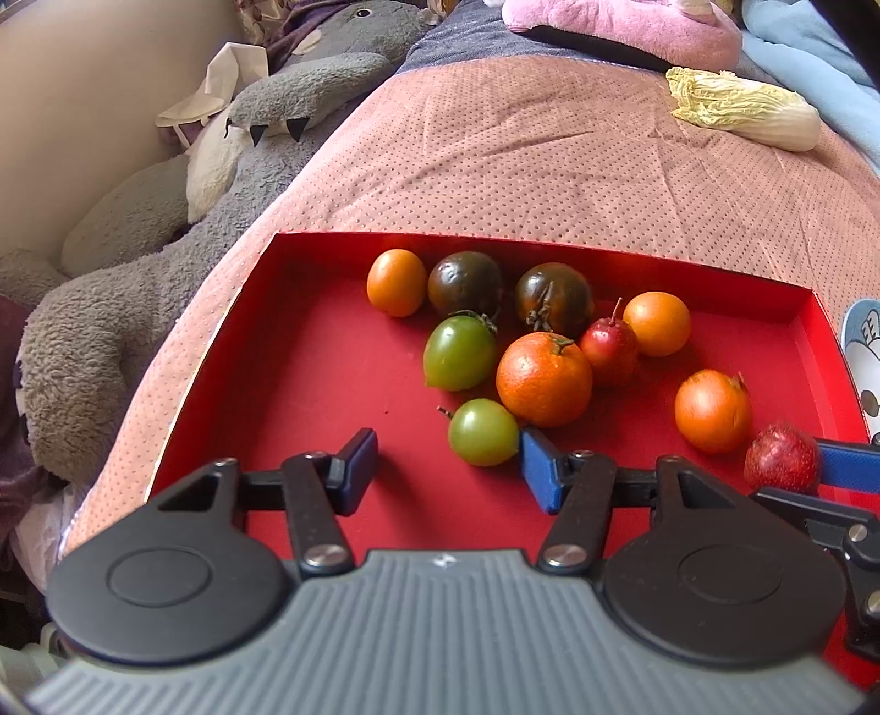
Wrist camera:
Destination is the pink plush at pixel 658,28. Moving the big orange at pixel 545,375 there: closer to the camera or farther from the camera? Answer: Farther.
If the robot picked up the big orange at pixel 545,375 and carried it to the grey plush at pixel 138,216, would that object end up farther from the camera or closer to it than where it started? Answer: Farther.
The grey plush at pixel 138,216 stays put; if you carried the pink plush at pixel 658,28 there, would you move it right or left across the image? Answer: Left.
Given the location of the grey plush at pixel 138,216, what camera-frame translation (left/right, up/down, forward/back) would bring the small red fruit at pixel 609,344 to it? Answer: Left 70.3cm / up 25.2cm / forward 47.1cm.
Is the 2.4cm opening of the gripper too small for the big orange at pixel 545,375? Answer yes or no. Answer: Yes.
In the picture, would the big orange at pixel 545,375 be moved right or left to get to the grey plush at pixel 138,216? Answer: Left.
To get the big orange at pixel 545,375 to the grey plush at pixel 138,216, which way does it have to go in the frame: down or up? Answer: Up.
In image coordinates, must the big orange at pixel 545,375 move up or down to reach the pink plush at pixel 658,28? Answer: Up.
